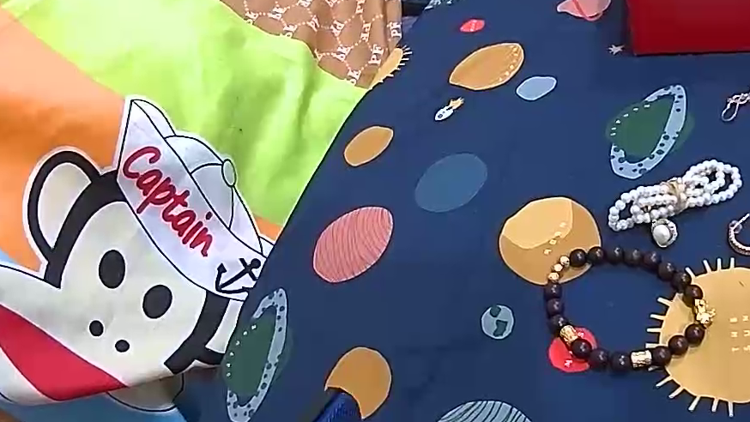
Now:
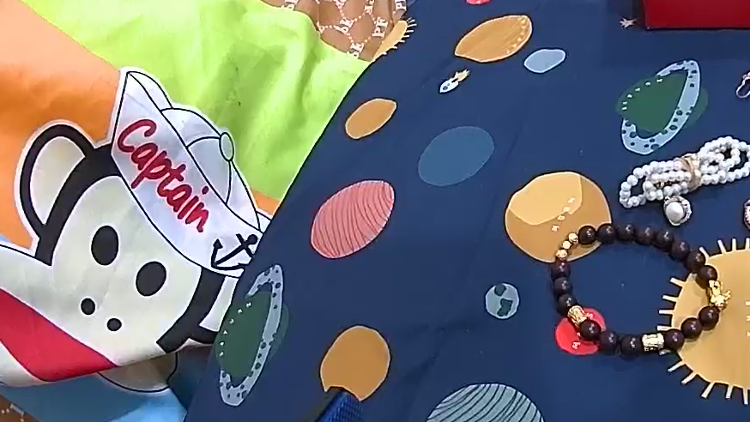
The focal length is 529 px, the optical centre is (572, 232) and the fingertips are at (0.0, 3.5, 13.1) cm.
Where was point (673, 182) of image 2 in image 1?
[659, 206]
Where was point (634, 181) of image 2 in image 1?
[622, 205]
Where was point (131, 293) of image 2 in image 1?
[138, 316]
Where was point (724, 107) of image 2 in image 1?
[709, 131]
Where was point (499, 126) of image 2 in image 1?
[493, 153]
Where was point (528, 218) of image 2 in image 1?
[521, 242]
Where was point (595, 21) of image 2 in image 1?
[585, 48]
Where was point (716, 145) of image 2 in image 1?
[702, 168]
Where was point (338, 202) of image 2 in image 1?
[338, 228]
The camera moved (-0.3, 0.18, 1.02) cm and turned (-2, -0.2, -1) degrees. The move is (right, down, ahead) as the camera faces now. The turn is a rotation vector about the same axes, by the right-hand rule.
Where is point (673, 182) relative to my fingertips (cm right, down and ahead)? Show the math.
Same point in image 1: (659, 206)
Lens distortion: small
Corrected for the turn = (659, 206) rotated by (2, 0.2, 1) degrees = (662, 189)
Shift in x = 662 - 673 = -11 px
Pixels from centre = 662 - 572 = 90 px
Depth = (focal length * move right - pixels from centre * move ahead) / shift = (529 * (-0.3) - 90 * 1.02) / (-11) = (-158.7 - 91.8) / (-11) = -250.5 / (-11) = 22.8 cm
Right of the camera = (x - centre x) * depth / focal length = (673 - 572) * 22.8 / 529 = 4.4 cm
Down from the camera = (y - centre y) * depth / focal length = (182 - 232) * 22.8 / 529 = -2.2 cm
From the fingertips = (right, down, depth) - fingertips = (4.4, -2.2, 22.8) - (0.0, 3.5, 13.1) = (4.4, -5.7, 9.7) cm
Between the fingers? no
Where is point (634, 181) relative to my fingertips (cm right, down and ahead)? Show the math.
Same point in image 1: (622, 205)
Lens distortion: small
Corrected for the turn = (622, 205) rotated by (2, 0.2, 1) degrees = (625, 187)
Shift in x = 625 - 634 = -9 px, too small to triangulate
Depth by eye ≈ 22.7 cm
Right of the camera = (x - centre x) * depth / focal length = (634 - 572) * 22.7 / 529 = 2.7 cm
Down from the camera = (y - centre y) * depth / focal length = (181 - 232) * 22.7 / 529 = -2.2 cm
From the fingertips = (right, down, depth) - fingertips = (2.7, -2.2, 22.7) - (0.0, 3.5, 13.1) = (2.7, -5.7, 9.6) cm
Between the fingers? no
